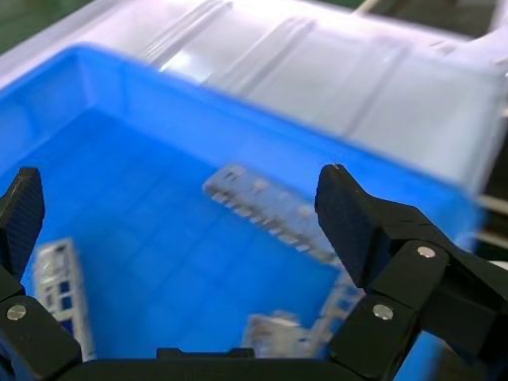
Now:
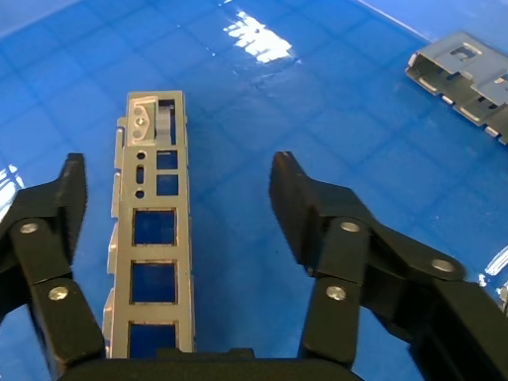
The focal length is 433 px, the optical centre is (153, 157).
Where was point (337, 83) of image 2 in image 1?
[167, 206]
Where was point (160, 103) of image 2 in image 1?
[57, 249]
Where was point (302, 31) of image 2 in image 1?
[143, 173]
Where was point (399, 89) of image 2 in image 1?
[205, 203]
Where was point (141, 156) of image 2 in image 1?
[48, 289]
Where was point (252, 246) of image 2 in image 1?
[125, 326]
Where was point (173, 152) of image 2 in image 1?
[68, 281]
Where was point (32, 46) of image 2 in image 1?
out of view
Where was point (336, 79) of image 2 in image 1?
[166, 204]
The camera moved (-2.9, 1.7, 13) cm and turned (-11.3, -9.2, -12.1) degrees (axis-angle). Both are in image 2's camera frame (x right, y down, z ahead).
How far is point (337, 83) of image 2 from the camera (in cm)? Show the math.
Same point in image 1: (167, 206)
Lens distortion: small
Corrected for the turn = (167, 206) rotated by (11.3, 9.2, 12.1) degrees = (235, 130)
Parallax in x = 235 − 337 = -102 px
Pixels from centre = 235 − 153 = 82 px
Depth = (focal length × move right − pixels from centre × move ahead) / parallax = (433 × (-2.9) − 82 × 13) / (-102) = (-1255.7 − 1066) / (-102) = -2321.7 / (-102) = 22.8 cm
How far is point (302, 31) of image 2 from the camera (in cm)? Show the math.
Same point in image 1: (143, 173)
Lens distortion: small
Corrected for the turn = (143, 173) rotated by (11.3, 9.2, 12.1) degrees = (219, 92)
Parallax in x = 219 − 302 = -83 px
Pixels from centre = 219 − 153 = 66 px
Depth = (focal length × move right − pixels from centre × move ahead) / parallax = (433 × (-2.9) − 66 × 13) / (-83) = (-1255.7 − 858) / (-83) = -2113.7 / (-83) = 25.5 cm
